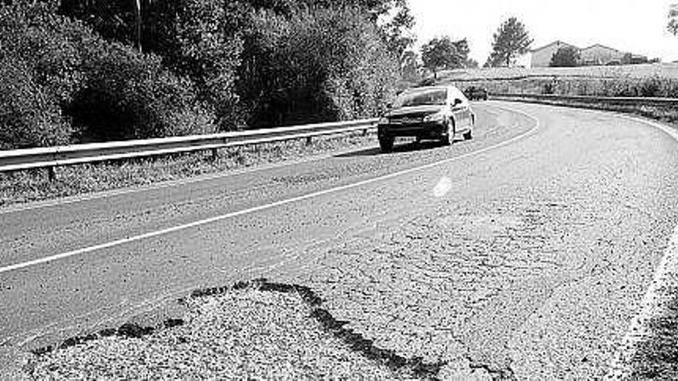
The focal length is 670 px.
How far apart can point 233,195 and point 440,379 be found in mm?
7279

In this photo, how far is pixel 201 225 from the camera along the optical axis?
7.86m

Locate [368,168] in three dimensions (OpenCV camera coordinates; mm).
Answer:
(592, -430, 13352)

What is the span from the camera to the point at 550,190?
9438 mm

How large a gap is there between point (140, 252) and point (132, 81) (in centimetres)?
1578

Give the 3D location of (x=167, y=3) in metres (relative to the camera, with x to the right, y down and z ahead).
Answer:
(-6.10, -6.66, 23.83)

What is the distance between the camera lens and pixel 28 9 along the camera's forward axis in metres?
18.5

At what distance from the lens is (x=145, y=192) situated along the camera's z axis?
11.3m

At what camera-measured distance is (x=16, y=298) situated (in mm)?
5020

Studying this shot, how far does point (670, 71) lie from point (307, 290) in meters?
85.0

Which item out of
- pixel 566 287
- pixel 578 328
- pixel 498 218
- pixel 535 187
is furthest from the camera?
pixel 535 187

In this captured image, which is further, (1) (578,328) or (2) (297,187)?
(2) (297,187)

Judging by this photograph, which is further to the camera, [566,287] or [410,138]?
[410,138]

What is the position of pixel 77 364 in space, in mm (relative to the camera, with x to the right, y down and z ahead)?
(-1451, 966, 3713)

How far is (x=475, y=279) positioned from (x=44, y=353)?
10.3 ft

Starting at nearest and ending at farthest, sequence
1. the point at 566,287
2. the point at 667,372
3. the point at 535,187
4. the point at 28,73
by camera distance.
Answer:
the point at 667,372 < the point at 566,287 < the point at 535,187 < the point at 28,73

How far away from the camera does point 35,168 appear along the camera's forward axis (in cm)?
1249

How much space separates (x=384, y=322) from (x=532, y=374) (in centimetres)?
109

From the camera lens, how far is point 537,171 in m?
11.6

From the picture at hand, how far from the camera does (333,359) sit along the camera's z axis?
147 inches

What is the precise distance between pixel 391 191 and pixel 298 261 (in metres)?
4.30

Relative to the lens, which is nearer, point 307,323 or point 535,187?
point 307,323

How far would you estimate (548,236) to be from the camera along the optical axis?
265 inches
